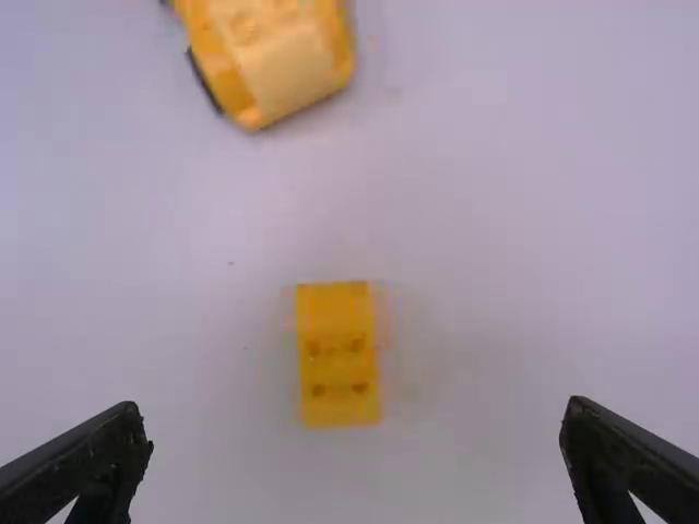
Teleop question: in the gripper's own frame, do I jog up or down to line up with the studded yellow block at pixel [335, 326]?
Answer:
down
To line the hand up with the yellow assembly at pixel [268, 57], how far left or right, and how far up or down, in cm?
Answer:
left: 2.9 centimeters and up: 7.4 centimeters
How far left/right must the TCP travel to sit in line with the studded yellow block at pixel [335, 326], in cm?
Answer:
left: 0.7 centimeters
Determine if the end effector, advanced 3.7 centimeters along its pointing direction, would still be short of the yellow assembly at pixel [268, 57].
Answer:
yes
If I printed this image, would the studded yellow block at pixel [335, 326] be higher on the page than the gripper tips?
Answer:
yes
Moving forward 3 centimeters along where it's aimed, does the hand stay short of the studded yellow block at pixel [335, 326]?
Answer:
yes
